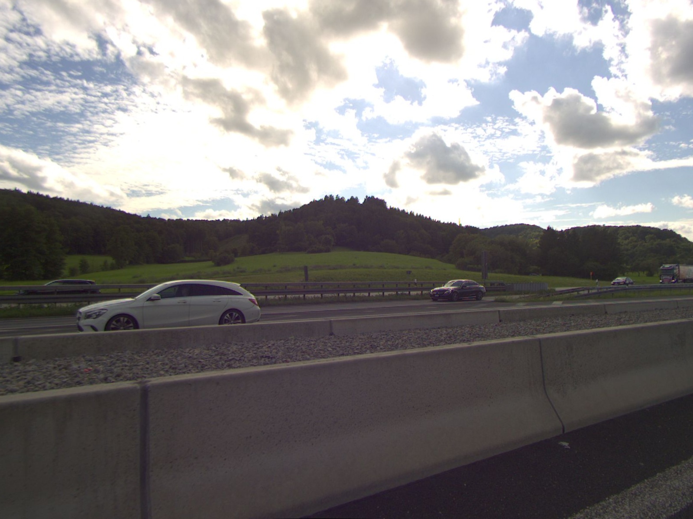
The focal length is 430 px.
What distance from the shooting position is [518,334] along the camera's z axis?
5490mm

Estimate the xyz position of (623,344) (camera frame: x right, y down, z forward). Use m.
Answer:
(3.14, 0.93, 5.00)

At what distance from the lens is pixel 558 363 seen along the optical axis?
429cm

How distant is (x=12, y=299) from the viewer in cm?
1763

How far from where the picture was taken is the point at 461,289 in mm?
29973

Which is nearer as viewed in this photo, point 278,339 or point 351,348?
point 351,348

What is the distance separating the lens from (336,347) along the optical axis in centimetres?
446

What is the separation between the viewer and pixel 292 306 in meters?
12.4

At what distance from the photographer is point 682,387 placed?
5345 mm

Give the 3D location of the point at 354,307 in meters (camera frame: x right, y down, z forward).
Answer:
(0.33, 2.15, 19.80)

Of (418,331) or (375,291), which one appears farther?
(375,291)

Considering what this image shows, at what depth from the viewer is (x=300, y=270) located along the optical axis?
50.8 meters

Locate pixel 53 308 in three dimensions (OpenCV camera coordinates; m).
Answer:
(-12.71, 2.02, 17.86)

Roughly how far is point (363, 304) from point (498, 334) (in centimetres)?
1704

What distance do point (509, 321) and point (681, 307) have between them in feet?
20.2

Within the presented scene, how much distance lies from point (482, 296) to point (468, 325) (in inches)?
948

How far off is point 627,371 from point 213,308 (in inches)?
356

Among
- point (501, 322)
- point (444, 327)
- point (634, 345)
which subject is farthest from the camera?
point (501, 322)

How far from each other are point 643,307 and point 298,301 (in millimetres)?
8559

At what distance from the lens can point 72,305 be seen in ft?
60.1

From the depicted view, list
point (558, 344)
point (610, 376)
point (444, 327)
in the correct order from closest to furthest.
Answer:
point (558, 344) < point (610, 376) < point (444, 327)

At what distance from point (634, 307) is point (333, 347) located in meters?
8.95

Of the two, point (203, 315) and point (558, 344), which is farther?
point (203, 315)
